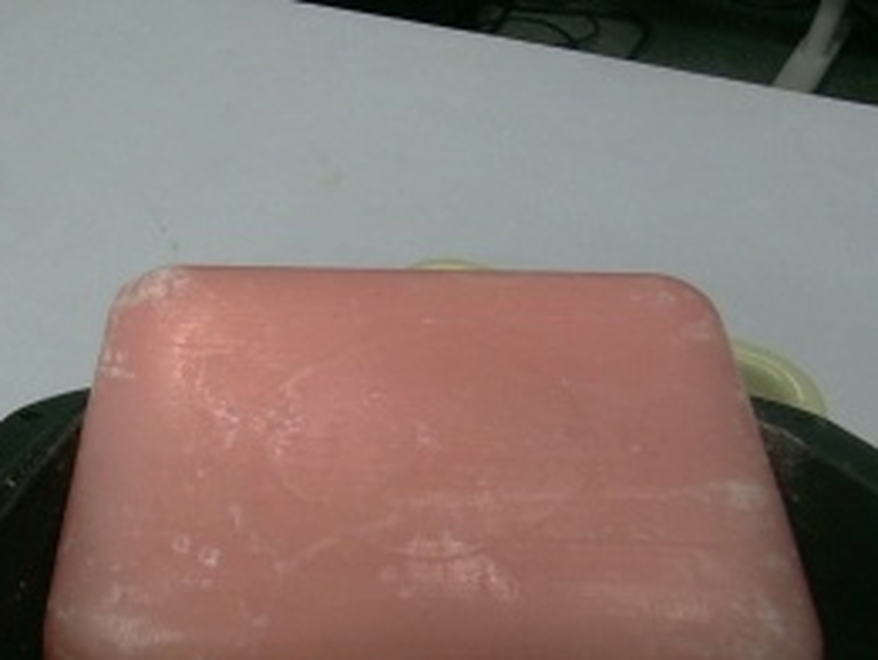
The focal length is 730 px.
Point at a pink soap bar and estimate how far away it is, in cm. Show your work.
Location: (428, 520)
Edge pixels: (72, 500), (778, 500)
Span in pixels = 778 - 72 = 706 px
Physical span ~ 7.1 cm
Distance = focal length * physical span / span in pixels = 730 * 7.1 / 706 = 7.3 cm
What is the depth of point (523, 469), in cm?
7.3
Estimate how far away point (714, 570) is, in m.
0.068
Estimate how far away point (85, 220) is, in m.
0.315
